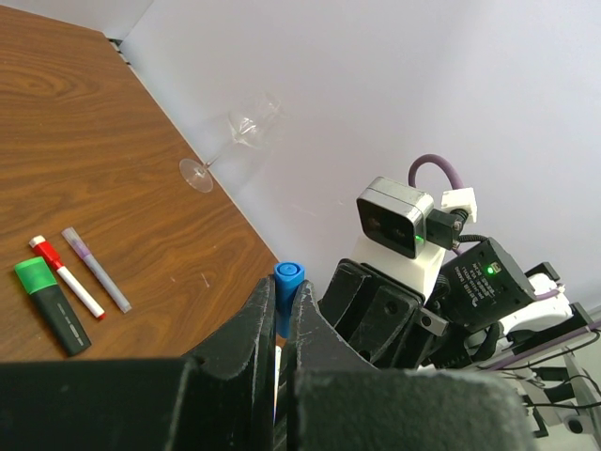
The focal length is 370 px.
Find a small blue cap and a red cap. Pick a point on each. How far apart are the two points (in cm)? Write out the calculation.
Small blue cap: pixel (288, 272), depth ≈ 13.9 cm
Red cap: pixel (42, 248), depth ≈ 38.6 cm
Gap across the image ≈ 27.5 cm
Depth gap = 38.6 - 13.9 = 24.7 cm
Straight-line distance = √(gap across the image² + depth gap²) = √(27.5² + 24.7²) = 37.0 cm
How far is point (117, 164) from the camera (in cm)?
56.5
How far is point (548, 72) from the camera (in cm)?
60.7
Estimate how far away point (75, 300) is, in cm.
39.7
